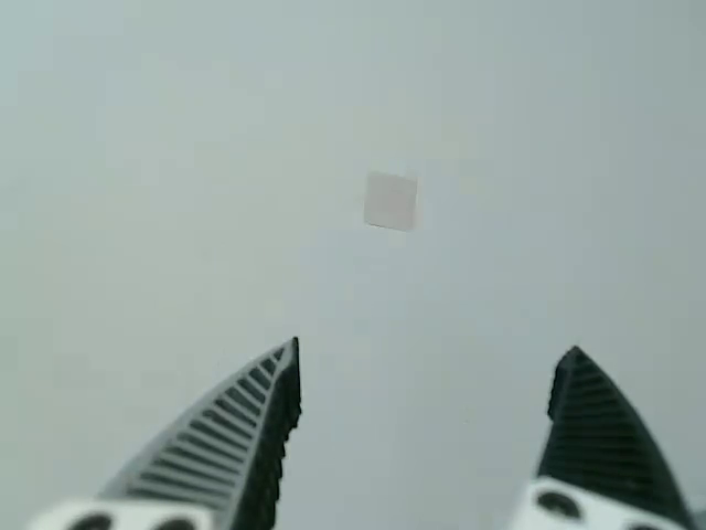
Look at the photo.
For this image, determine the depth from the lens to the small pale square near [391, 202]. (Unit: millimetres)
That's 530 millimetres.
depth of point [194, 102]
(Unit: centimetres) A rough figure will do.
48 centimetres, roughly.
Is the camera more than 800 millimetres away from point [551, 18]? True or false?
false
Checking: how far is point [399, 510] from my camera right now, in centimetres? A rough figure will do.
52 centimetres, roughly.
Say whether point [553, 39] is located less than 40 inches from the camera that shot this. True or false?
true
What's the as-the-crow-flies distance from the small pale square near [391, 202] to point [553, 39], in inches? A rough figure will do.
Just about 11 inches.
